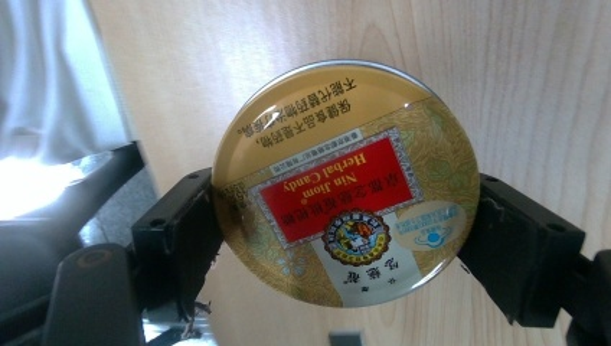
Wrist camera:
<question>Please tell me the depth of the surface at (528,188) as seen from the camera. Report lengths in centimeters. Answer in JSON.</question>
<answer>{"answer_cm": 15.2}</answer>
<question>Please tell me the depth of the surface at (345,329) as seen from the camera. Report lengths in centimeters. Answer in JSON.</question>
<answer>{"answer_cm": 20.4}</answer>
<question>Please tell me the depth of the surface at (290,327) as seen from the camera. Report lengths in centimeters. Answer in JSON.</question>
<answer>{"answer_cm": 21.1}</answer>
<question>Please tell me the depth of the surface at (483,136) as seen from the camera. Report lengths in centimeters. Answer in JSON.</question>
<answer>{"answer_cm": 14.5}</answer>
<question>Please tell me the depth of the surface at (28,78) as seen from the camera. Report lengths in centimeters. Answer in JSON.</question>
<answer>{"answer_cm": 19.0}</answer>
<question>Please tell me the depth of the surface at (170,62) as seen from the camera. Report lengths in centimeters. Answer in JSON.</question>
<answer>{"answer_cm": 15.1}</answer>
